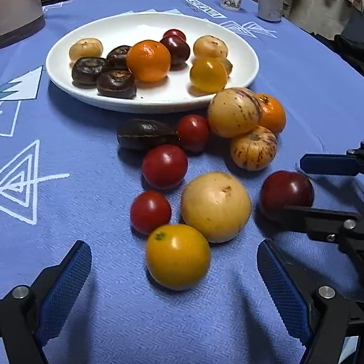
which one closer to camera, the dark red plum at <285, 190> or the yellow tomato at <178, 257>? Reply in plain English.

From the camera's viewpoint, the closer of the dark red plum at <285, 190> and the yellow tomato at <178, 257> is the yellow tomato.

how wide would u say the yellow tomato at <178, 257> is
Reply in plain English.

The span of the yellow tomato at <178, 257> from edge to edge is 3.5 cm.

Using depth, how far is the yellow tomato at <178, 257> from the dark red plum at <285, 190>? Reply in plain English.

A straight line from the yellow tomato at <178, 257> to the dark red plum at <285, 190> would be 8.3 cm long.

